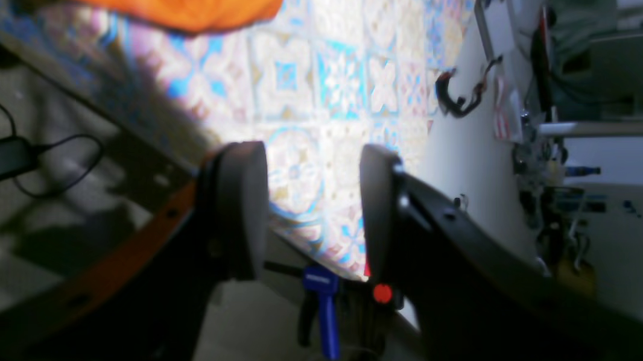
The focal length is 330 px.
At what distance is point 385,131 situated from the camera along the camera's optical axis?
45.2 cm

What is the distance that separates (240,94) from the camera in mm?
270

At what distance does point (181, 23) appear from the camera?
22.2cm

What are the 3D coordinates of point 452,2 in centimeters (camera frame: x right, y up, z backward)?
(25.2, 34.4, -65.3)

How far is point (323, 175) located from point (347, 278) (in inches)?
6.14

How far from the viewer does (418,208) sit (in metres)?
0.085

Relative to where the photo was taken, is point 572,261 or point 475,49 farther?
point 572,261

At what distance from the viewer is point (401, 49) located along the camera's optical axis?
0.493 meters

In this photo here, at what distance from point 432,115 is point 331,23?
0.932 feet

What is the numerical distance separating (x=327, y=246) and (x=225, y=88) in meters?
0.193

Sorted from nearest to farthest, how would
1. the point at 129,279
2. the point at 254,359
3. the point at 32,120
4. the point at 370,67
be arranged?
the point at 129,279 < the point at 370,67 < the point at 32,120 < the point at 254,359

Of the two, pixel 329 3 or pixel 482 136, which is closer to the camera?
pixel 329 3

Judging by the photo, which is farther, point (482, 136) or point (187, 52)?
point (482, 136)

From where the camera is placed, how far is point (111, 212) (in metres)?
0.861

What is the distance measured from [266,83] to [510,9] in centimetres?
90.6

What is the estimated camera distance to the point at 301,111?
32.6 cm

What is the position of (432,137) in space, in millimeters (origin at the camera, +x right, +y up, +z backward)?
(190, 73, -577)

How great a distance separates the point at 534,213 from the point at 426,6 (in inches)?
39.86

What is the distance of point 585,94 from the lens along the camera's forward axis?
3.908ft

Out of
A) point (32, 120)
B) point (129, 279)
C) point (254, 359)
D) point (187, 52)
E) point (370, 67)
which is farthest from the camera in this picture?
point (254, 359)

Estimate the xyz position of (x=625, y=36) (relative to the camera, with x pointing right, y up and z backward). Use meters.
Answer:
(0.801, 0.380, -0.904)

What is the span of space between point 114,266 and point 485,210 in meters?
0.882

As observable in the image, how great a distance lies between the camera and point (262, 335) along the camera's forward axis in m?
1.190
